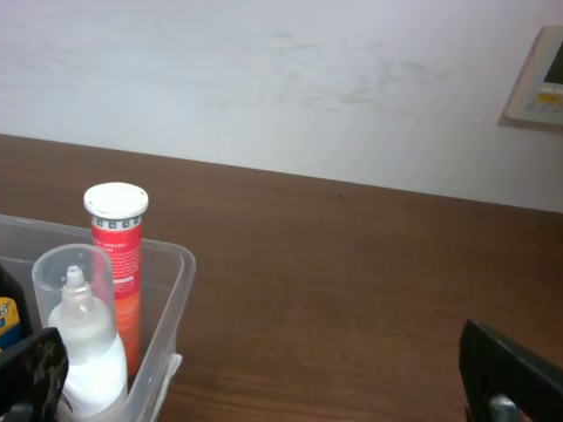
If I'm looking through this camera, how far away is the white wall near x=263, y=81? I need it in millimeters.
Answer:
~561 millimeters
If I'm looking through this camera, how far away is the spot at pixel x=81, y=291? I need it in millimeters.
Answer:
~159 millimeters
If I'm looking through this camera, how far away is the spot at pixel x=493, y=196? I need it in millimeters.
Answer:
~657 millimeters
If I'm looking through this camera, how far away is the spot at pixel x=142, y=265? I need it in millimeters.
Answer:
~247 millimeters
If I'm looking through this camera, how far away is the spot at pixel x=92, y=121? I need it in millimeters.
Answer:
~584 millimeters
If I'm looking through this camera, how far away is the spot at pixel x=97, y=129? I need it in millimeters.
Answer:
~591 millimeters
